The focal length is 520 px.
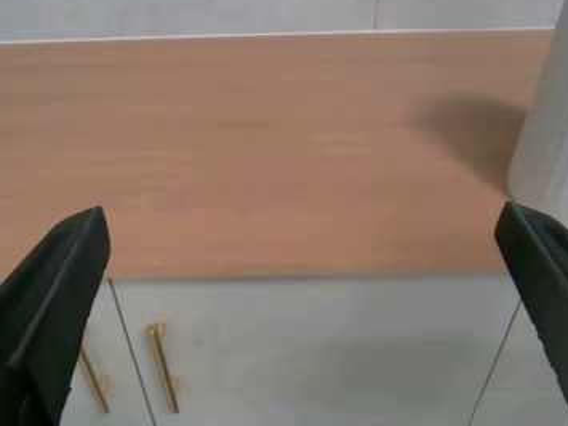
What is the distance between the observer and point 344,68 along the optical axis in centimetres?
82.0

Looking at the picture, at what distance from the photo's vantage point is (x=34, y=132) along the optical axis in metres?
0.664

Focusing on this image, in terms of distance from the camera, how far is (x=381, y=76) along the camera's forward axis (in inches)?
31.28

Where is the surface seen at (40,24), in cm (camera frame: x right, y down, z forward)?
(-43.7, -33.7, 93.9)

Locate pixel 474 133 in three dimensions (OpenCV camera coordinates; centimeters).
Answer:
(23.1, -9.6, 64.7)

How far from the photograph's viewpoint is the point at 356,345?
0.553 metres

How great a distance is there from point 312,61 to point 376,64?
101 mm

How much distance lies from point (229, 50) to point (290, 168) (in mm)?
398

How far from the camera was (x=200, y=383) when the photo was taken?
600 millimetres

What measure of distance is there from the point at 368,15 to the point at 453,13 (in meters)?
0.148

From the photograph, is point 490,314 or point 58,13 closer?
point 490,314

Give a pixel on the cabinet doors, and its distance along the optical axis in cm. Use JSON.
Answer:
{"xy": [301, 401], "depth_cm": 63.3}

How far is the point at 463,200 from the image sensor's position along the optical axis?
1.743 ft

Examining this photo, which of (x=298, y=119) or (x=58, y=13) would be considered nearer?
(x=298, y=119)

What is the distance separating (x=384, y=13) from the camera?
3.077ft

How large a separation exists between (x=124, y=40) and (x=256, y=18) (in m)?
0.242

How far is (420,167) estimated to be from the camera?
58.3 centimetres

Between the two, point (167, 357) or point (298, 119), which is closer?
point (167, 357)
